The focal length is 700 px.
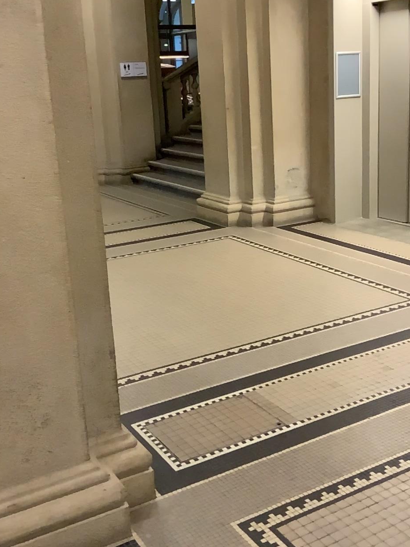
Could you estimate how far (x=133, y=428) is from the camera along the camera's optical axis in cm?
332

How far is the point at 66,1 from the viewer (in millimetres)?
2322

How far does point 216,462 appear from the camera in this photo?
2997 mm

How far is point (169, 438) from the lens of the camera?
3.21 m

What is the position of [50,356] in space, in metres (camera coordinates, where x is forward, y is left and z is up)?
(2.39, 0.51, -0.27)

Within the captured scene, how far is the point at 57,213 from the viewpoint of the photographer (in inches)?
90.1

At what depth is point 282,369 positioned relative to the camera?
152 inches

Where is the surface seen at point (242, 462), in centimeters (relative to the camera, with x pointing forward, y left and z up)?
(299, -16, -79)

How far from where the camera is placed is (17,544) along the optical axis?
239cm

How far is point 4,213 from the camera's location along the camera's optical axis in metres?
2.21

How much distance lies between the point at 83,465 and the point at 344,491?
0.99 meters

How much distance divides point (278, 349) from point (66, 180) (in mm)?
2167

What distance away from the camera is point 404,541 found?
2.42 meters

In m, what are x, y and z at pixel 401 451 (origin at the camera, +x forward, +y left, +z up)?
(2.97, -0.83, -0.75)
